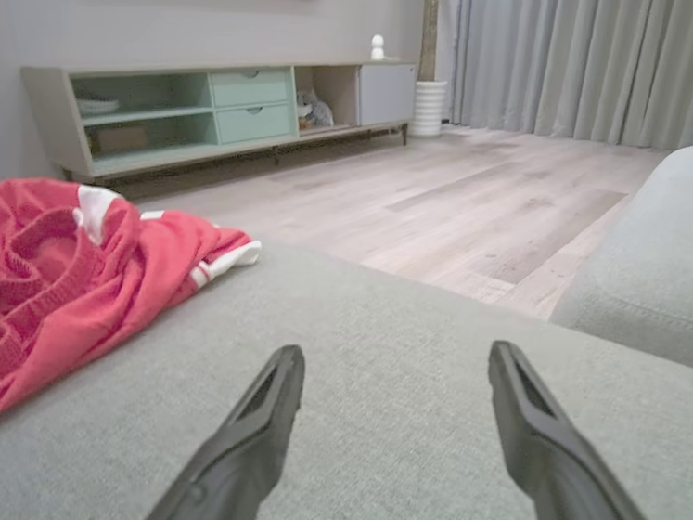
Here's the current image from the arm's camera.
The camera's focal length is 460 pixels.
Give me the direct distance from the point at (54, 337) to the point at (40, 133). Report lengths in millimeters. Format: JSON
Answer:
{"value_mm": 2053}
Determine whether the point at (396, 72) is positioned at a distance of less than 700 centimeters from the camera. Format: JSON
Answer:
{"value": true}
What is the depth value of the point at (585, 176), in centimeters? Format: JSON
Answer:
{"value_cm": 231.1}
